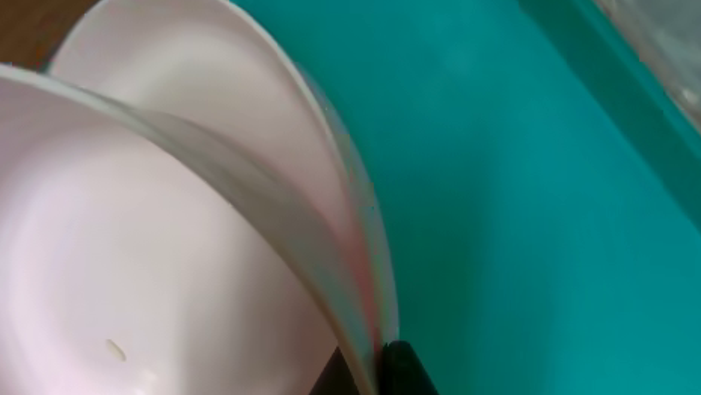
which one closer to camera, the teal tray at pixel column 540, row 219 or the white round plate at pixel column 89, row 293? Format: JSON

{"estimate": "white round plate"}

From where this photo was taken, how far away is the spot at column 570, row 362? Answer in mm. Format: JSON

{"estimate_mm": 189}

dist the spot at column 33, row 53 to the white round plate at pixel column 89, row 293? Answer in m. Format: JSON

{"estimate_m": 0.150}

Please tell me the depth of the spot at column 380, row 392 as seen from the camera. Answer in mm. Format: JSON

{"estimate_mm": 82}

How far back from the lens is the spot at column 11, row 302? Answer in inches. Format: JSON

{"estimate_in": 5.1}

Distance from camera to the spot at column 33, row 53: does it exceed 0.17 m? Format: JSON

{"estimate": true}

